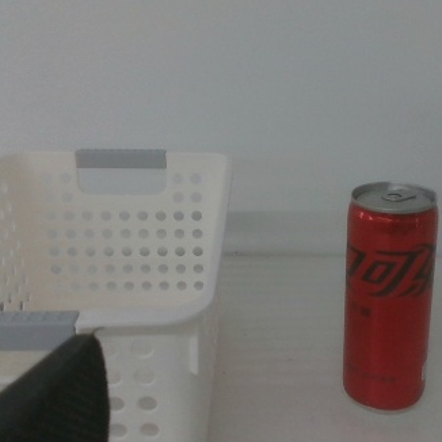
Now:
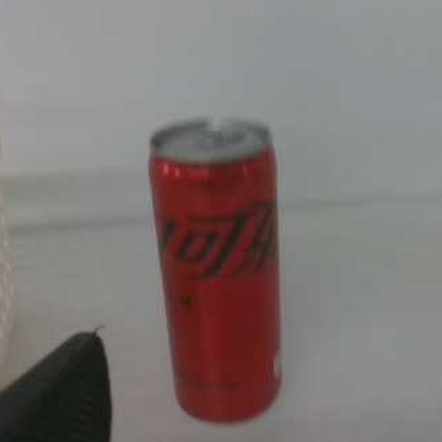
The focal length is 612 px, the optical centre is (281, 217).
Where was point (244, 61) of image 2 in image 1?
[398, 135]
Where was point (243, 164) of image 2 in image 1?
[416, 216]
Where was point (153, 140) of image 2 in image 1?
[353, 193]
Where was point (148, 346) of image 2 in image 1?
[316, 350]
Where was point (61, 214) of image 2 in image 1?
[240, 245]
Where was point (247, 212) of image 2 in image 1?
[417, 251]
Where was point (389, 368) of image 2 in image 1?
out of view
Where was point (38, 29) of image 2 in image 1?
[245, 104]
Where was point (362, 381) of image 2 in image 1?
out of view
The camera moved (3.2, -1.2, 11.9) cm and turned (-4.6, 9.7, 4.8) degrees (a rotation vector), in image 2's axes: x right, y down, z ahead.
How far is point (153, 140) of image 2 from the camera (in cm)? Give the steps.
In image 1: (353, 193)
Lens distortion: small
Corrected for the turn = (353, 193) rotated by (4.6, -9.7, -4.8) degrees = (245, 142)
Parallax in x = 245 - 153 = 92 px
Pixels from centre = 245 - 281 = -36 px
Depth = (focal length · move right - pixels from centre · move ahead) / parallax = (612 · 3.2 - (-36) · 11.9) / 92 = (1958.4 - (-428.4)) / 92 = 2386.8 / 92 = 25.9 cm
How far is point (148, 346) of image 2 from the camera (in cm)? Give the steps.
In image 1: (316, 350)
Lens distortion: small
Corrected for the turn = (316, 350) rotated by (4.6, -9.7, -4.8) degrees = (221, 301)
Parallax in x = 221 - 148 = 73 px
Pixels from centre = 221 - 281 = -60 px
Depth = (focal length · move right - pixels from centre · move ahead) / parallax = (612 · 3.2 - (-60) · 11.9) / 73 = (1958.4 - (-714)) / 73 = 2672.4 / 73 = 36.6 cm
